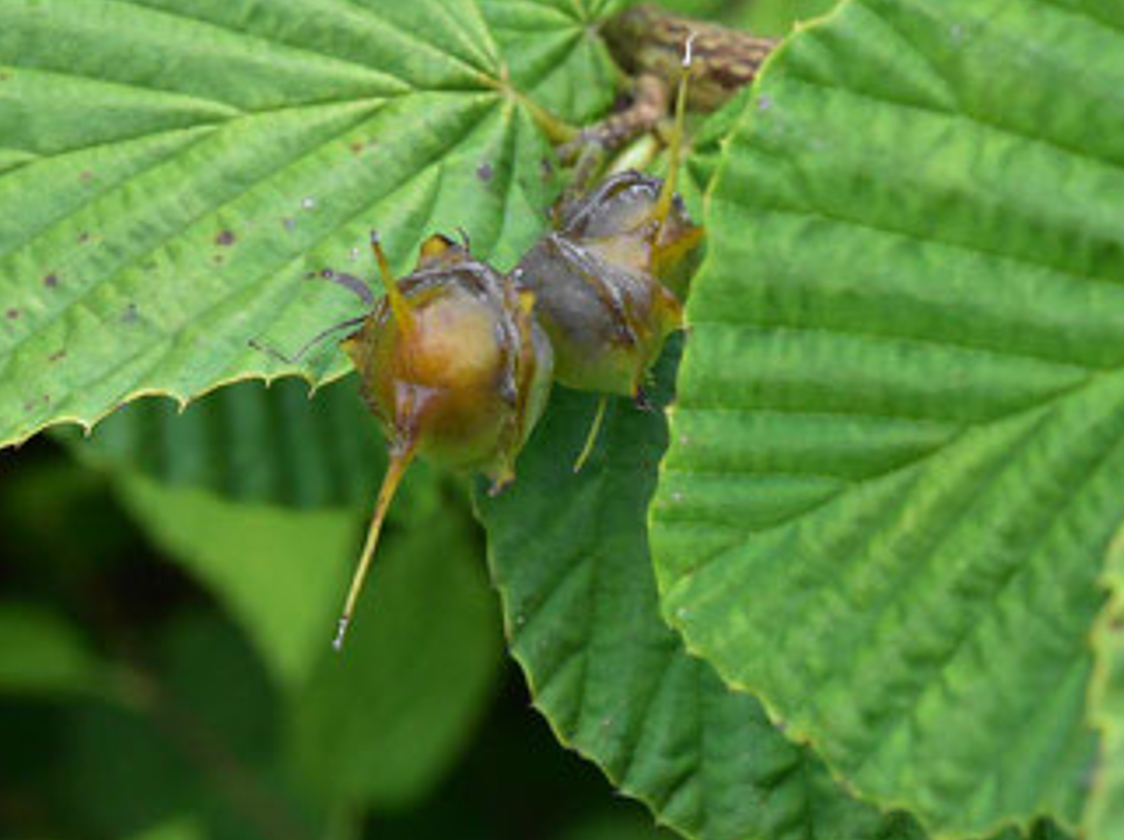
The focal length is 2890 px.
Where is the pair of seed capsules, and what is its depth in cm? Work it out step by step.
Position in the image: (519, 334)
Edges: (334, 642), (688, 211)
Size in pixels = √((688 − 334)² + (642 − 211)²) = 558 px
Physical size ≈ 2.5 cm
Depth = focal length × physical size ÷ size in pixels = 2890 × 2.5 ÷ 558 = 12.9 cm
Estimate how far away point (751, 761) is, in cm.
13.8
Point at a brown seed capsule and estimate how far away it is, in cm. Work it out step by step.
Position in the image: (449, 372)
Edges: (337, 645), (474, 260)
Size in pixels = √((474 − 337)² + (645 − 260)²) = 409 px
Physical size ≈ 1.8 cm
Depth = focal length × physical size ÷ size in pixels = 2890 × 1.8 ÷ 409 = 12.7 cm
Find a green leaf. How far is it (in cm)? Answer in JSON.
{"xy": [667, 687], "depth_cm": 13.9}
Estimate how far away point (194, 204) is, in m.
0.140
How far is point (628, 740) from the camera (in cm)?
13.9
